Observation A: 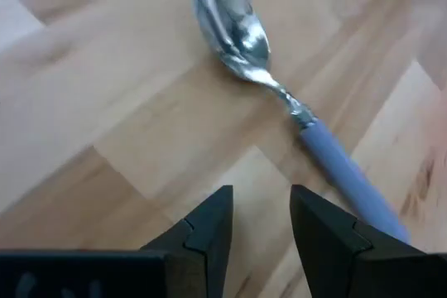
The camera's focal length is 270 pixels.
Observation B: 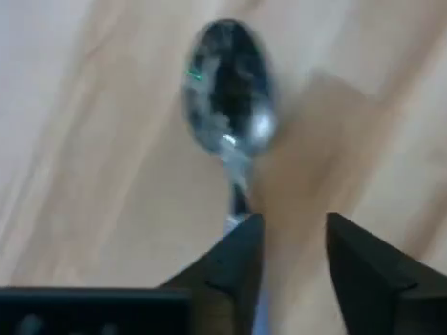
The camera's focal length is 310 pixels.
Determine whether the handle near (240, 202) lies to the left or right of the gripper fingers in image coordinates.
Left

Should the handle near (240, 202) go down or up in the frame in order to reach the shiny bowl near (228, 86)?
Up

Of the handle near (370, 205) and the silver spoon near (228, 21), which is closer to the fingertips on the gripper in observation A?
The handle

